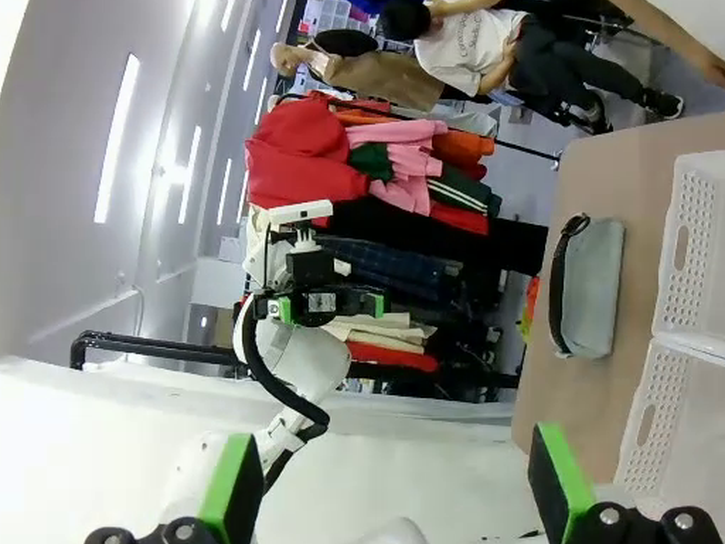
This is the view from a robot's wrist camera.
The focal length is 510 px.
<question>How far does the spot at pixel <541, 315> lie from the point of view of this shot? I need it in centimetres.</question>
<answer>I'd estimate 93 centimetres.</answer>
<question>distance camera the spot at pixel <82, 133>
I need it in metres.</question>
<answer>Roughly 2.41 metres from the viewpoint.</answer>
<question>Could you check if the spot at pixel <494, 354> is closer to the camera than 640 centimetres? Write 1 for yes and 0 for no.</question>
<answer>1</answer>
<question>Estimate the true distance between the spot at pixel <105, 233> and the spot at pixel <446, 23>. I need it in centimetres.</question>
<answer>The distance is about 237 centimetres.</answer>
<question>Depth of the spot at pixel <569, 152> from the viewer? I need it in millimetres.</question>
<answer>Depth: 905 millimetres.</answer>
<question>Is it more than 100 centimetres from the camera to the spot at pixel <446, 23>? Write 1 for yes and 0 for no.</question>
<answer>1</answer>
